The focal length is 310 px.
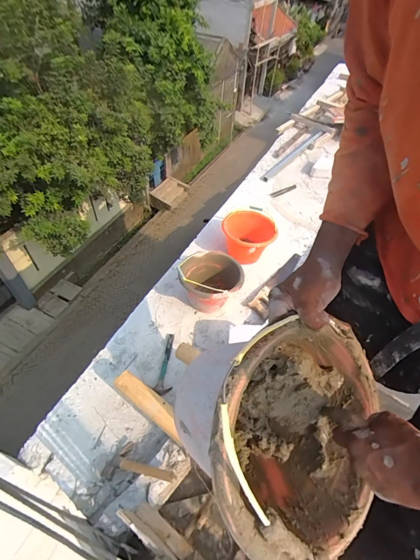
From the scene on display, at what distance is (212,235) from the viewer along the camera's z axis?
1749 mm

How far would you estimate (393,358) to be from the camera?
41.3 cm

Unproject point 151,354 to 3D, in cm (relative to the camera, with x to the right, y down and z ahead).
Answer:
(-24.6, 31.4, 128.8)

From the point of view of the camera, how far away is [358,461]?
0.343 m

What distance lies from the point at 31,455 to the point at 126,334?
0.525 metres

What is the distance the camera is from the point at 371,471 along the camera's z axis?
336mm

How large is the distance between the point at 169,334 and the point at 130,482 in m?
0.558

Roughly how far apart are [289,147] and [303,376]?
8.076 feet

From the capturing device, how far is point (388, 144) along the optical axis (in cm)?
22.9

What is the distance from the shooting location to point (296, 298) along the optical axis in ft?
1.126

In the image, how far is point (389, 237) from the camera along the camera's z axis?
400 millimetres

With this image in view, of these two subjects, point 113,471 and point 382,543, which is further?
point 113,471

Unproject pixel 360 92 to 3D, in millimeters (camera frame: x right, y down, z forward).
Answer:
(162, -201, 327)

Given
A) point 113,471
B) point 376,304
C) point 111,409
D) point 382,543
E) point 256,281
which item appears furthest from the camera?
point 256,281

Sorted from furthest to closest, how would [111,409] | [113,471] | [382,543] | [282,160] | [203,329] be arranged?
[282,160]
[203,329]
[111,409]
[113,471]
[382,543]

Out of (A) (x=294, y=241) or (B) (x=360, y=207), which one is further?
(A) (x=294, y=241)

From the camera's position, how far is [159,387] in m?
1.191

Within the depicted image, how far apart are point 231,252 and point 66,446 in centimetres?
107.2

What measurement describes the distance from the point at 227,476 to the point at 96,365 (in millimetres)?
1102

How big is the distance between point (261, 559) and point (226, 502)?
0.071 metres

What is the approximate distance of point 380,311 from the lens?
0.418 m

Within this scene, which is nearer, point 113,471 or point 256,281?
point 113,471

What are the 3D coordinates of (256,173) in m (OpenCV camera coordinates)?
(0.338, -0.767, 2.204)
